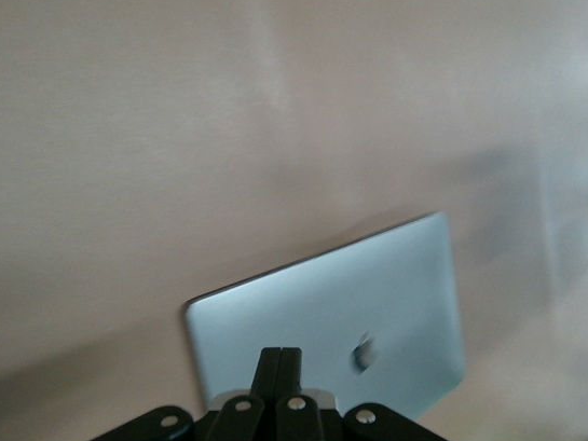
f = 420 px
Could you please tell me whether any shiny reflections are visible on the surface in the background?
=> Yes, the background surface shows some soft, bright reflections.
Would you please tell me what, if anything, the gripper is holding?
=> Nothing that can be seen.
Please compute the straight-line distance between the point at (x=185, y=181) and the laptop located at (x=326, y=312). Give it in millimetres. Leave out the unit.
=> 173
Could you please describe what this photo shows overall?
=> A silver laptop with an Apple logo on its lid lies at an angle on a plain, brownish-beige surface. The black gripper, with visible screws, reaches in from the bottom edge and overlaps the view of the laptop. The surface has soft shadows and brighter reflections, especially toward the right.
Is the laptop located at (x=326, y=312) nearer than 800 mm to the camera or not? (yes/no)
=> Yes
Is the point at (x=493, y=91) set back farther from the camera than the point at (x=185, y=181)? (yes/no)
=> Yes
